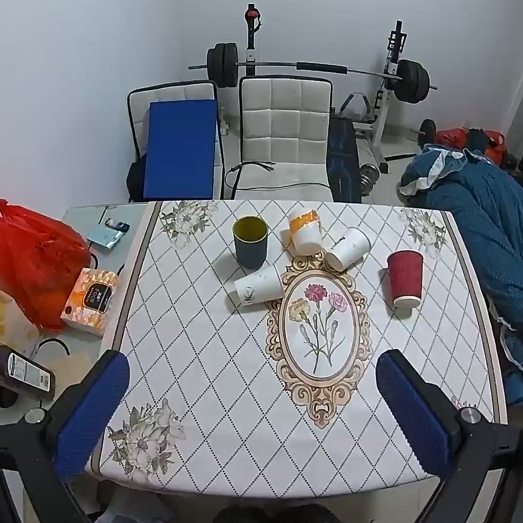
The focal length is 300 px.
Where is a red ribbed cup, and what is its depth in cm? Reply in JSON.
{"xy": [405, 278], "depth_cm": 57.1}
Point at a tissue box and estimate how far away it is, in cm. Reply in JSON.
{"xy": [90, 301], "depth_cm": 57.1}
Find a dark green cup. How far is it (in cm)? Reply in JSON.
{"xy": [251, 242], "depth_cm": 58.2}
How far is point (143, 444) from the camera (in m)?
0.46
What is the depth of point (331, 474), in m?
0.42
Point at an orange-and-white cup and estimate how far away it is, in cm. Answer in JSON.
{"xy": [305, 231], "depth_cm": 64.7}
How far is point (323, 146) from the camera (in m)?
1.29
